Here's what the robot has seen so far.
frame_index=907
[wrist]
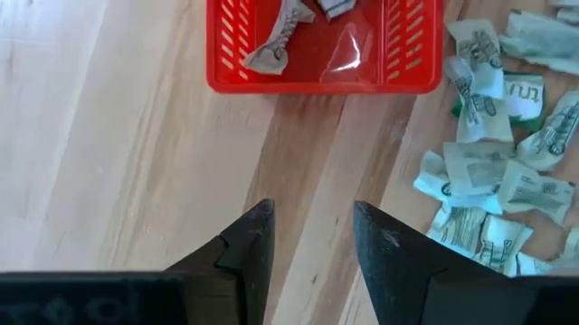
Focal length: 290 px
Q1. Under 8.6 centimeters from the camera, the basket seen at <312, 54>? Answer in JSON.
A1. {"answer": false}

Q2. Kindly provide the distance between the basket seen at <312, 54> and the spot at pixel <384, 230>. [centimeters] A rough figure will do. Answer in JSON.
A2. {"answer_cm": 15}

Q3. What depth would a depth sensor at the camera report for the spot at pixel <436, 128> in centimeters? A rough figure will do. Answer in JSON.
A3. {"answer_cm": 19}

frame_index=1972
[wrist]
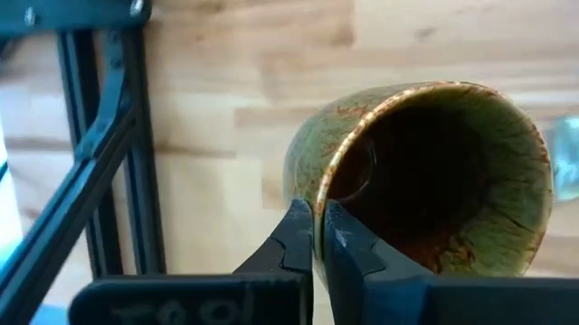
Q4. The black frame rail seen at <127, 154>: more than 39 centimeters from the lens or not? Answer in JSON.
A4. {"answer": false}

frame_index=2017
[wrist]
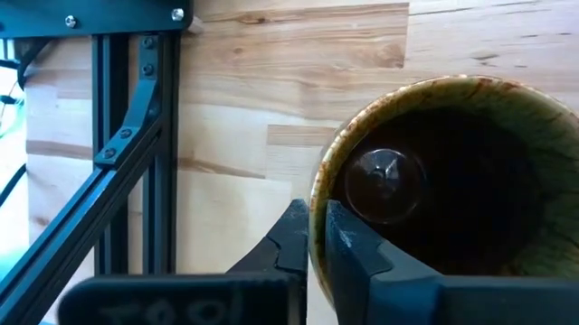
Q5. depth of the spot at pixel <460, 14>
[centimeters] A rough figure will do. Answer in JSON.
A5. {"answer_cm": 19}

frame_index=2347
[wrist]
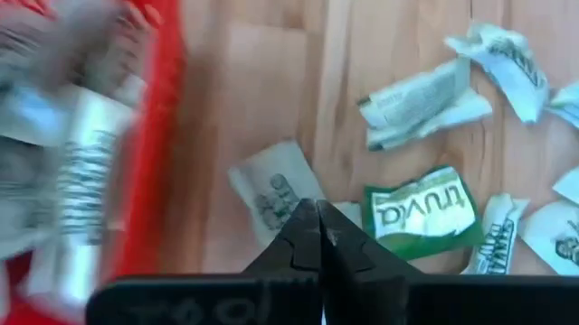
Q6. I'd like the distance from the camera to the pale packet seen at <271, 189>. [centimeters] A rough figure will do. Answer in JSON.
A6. {"answer_cm": 13}

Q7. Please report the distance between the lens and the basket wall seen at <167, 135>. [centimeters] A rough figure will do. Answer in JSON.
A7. {"answer_cm": 12}

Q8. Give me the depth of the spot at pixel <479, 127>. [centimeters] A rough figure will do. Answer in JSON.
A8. {"answer_cm": 14}

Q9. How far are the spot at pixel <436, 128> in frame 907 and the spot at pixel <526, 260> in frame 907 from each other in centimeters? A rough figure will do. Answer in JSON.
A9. {"answer_cm": 10}

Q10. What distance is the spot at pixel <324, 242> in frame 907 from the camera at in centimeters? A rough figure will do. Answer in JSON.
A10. {"answer_cm": 20}

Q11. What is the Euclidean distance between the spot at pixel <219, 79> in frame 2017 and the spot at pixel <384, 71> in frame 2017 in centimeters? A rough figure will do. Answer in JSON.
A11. {"answer_cm": 13}

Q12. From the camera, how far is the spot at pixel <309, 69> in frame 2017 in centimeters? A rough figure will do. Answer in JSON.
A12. {"answer_cm": 22}

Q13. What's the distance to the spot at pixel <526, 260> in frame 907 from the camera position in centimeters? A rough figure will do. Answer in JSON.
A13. {"answer_cm": 19}

